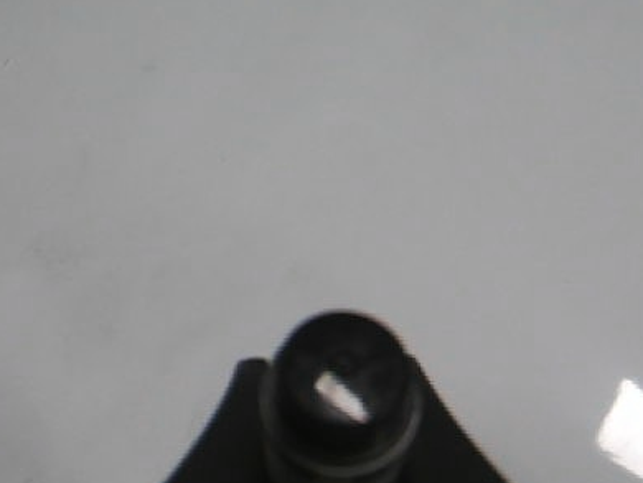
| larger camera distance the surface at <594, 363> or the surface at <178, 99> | The surface at <178, 99> |
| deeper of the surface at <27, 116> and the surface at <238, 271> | The surface at <27, 116> |
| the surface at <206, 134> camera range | 0.306 metres |
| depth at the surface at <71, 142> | 0.319 metres |
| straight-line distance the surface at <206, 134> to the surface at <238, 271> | 0.064 metres |
